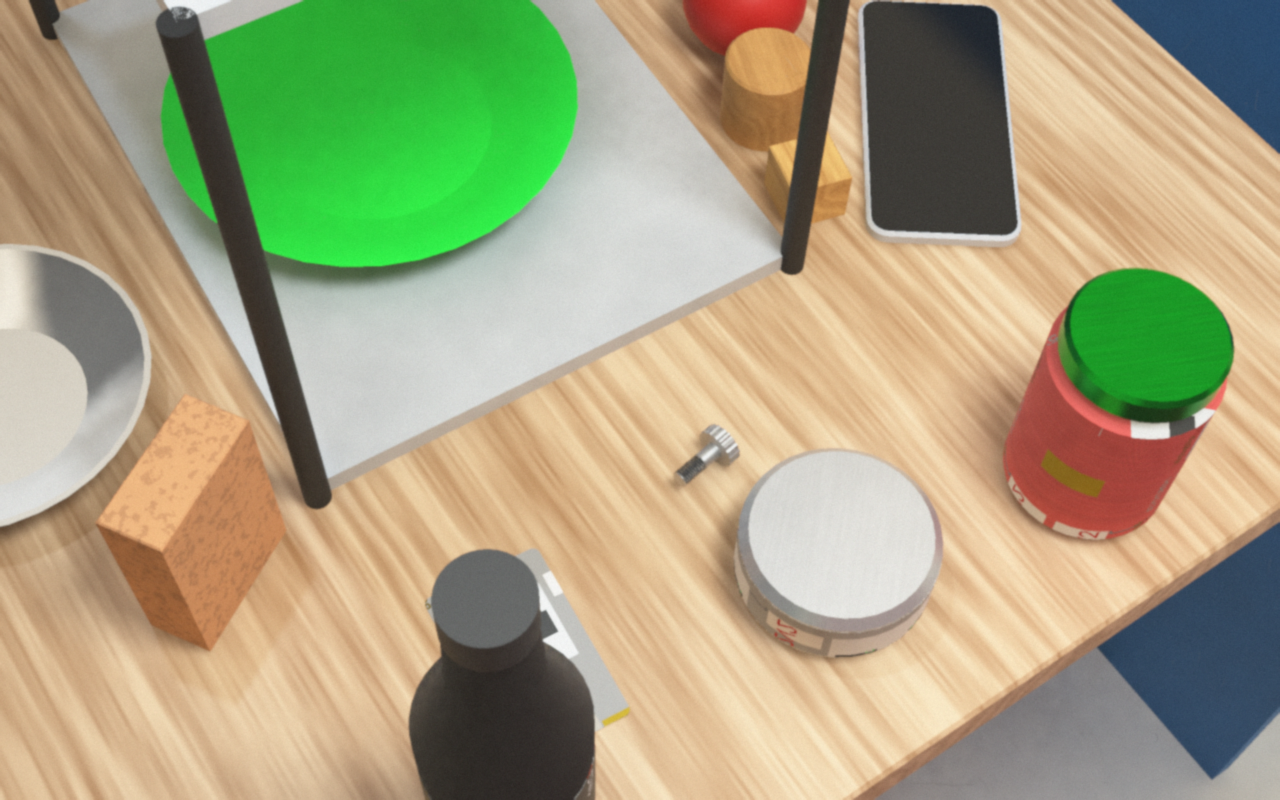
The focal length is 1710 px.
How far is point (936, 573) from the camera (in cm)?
70.0
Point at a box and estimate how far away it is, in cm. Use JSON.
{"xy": [194, 522], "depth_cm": 64.7}
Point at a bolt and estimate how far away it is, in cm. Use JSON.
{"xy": [711, 452], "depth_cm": 74.9}
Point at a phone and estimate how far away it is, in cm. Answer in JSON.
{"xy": [936, 125], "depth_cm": 85.5}
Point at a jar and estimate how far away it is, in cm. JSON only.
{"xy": [1117, 402], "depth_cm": 65.5}
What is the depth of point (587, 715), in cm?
54.7
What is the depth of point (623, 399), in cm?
77.8
